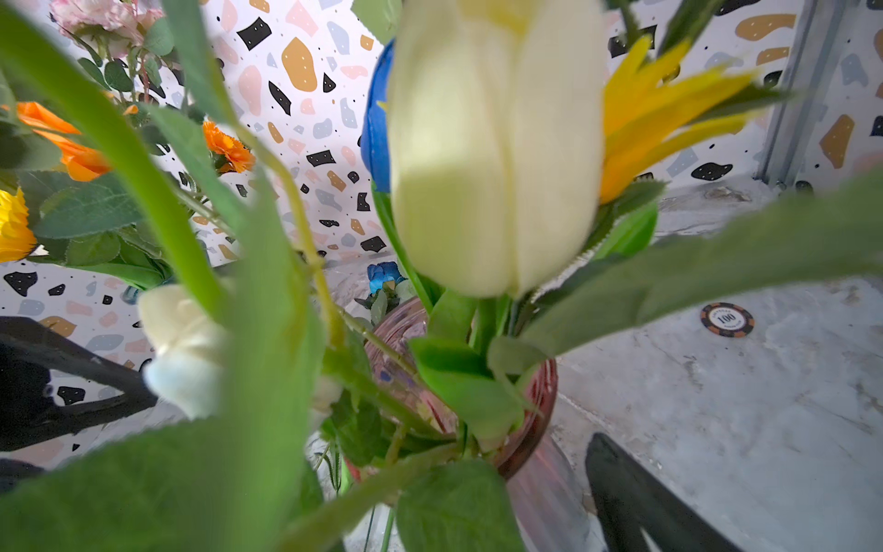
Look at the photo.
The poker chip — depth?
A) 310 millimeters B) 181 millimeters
A
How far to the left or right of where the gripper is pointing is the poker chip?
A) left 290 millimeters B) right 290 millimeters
B
